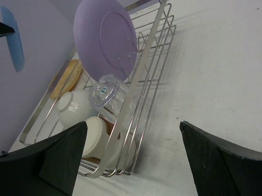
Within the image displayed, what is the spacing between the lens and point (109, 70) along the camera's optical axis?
1.105 ft

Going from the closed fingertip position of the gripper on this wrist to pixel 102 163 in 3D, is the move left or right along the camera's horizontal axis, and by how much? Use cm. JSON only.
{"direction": "left", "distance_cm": 3.9}

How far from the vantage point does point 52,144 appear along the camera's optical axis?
87 millimetres

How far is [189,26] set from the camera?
412 mm

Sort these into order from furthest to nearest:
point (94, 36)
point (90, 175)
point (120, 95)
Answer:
point (94, 36) > point (120, 95) > point (90, 175)

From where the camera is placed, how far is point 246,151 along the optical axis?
0.076 meters

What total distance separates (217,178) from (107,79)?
22.9 cm

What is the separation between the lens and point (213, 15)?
1.254ft

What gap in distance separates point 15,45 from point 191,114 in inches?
19.59

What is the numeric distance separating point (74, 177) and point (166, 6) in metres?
0.573

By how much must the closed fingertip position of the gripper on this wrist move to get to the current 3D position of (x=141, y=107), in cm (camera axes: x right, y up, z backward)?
(1.8, 0.2, -20.9)

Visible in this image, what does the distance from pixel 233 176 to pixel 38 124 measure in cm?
72.1

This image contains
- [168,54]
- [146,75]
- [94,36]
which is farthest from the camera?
[168,54]

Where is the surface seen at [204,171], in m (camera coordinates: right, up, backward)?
(0.043, -0.043, -0.097)

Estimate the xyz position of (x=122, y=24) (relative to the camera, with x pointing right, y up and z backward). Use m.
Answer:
(-0.025, 0.168, -0.352)

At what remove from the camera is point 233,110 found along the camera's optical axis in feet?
0.820

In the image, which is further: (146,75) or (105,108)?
(146,75)

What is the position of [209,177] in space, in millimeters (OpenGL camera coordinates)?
(43, -44, -91)

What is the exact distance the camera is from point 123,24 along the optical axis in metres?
0.353

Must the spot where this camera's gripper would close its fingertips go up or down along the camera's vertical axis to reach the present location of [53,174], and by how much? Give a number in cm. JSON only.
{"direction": "down", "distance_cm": 2.3}

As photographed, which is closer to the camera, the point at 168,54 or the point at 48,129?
the point at 168,54

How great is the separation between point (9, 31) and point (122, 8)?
315mm

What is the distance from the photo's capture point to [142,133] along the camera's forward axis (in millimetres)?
316

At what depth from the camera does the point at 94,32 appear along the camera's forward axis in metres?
0.295

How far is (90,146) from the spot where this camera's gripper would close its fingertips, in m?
0.104

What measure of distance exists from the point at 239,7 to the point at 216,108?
252 mm

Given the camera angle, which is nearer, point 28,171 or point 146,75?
point 28,171
